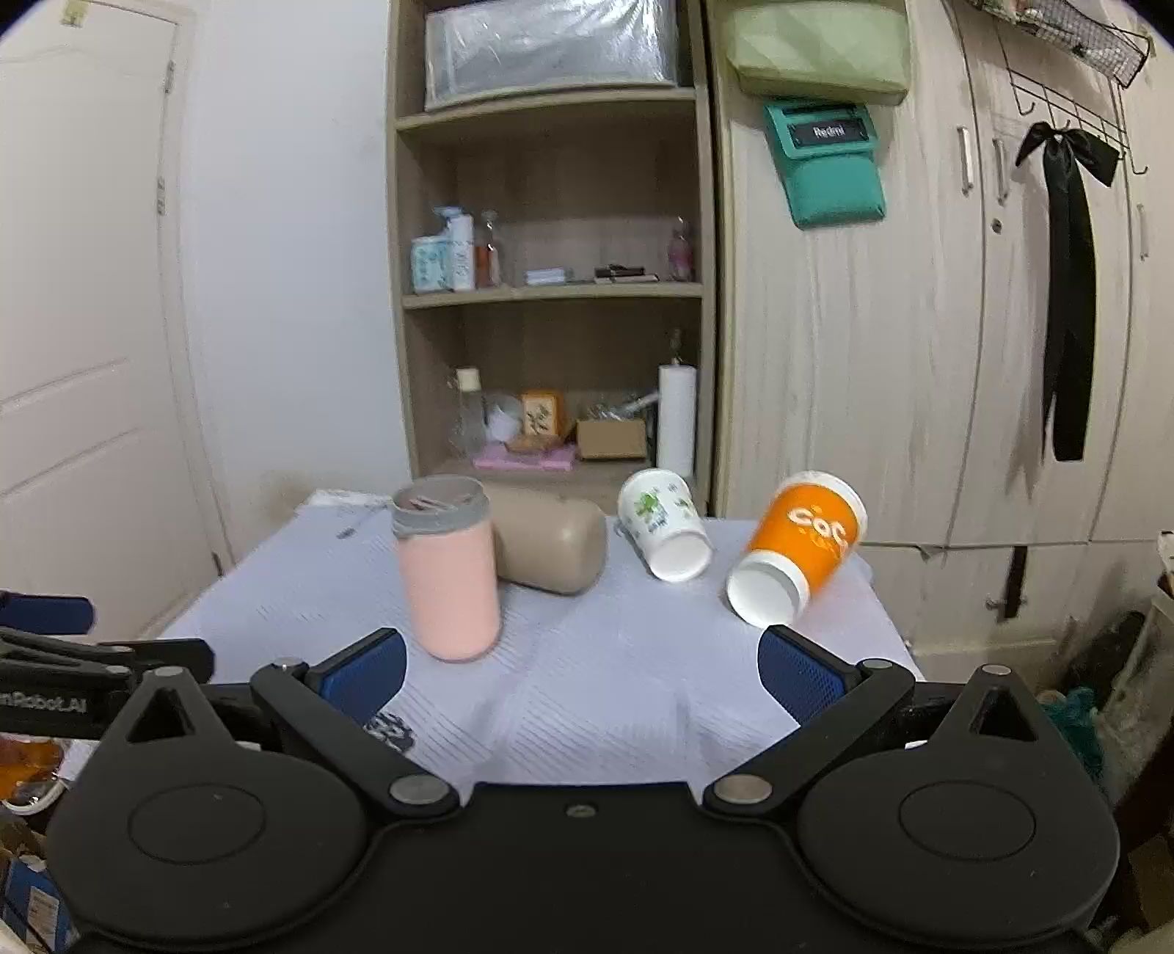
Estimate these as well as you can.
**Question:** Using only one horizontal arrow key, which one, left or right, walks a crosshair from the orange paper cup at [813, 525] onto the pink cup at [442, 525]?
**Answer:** Left.

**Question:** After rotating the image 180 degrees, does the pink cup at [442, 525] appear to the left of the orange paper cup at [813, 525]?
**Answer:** No.

